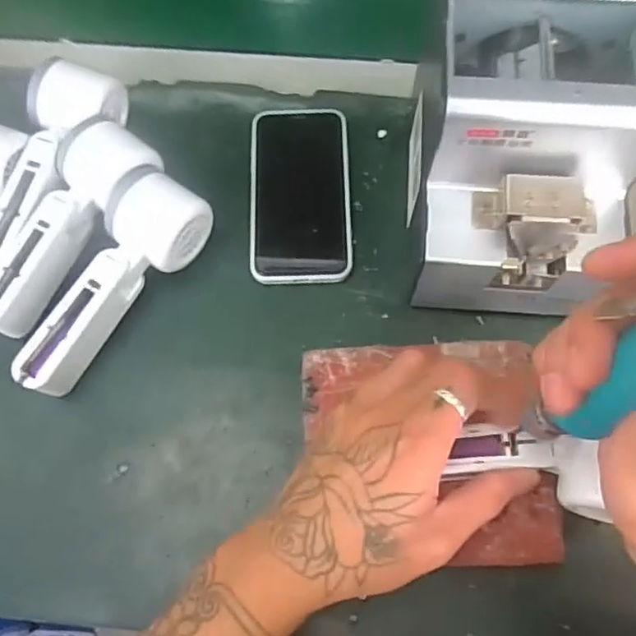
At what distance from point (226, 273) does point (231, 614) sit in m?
0.230

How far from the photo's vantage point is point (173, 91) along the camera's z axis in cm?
48.6

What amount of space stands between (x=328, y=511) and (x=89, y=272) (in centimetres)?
22.7

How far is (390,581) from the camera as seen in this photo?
28.3 centimetres

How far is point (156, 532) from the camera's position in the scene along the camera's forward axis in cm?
37.7

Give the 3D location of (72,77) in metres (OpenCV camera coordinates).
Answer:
(-0.182, -0.178, 0.442)

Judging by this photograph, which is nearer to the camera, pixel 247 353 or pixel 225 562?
pixel 225 562

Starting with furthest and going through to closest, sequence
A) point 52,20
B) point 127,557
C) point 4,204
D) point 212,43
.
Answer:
point 212,43, point 52,20, point 4,204, point 127,557

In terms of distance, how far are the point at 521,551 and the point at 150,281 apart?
29.8 centimetres

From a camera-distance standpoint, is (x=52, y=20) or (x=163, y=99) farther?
(x=52, y=20)

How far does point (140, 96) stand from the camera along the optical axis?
0.480 meters

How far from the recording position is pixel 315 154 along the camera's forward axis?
465 millimetres

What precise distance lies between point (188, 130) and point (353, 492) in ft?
1.047

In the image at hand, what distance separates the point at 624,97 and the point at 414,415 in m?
0.200

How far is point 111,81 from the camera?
1.488ft

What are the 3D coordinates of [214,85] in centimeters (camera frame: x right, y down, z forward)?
(-8.5, -19.1, 49.1)

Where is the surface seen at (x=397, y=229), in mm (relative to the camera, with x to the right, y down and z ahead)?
(60, -67, 451)

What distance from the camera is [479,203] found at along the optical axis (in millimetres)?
363

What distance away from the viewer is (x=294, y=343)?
1.379 feet

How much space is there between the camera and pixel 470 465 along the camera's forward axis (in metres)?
0.311

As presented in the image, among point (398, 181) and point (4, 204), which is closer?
point (4, 204)

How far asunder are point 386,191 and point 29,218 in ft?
0.852

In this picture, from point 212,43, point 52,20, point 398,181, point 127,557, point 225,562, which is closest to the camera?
point 225,562
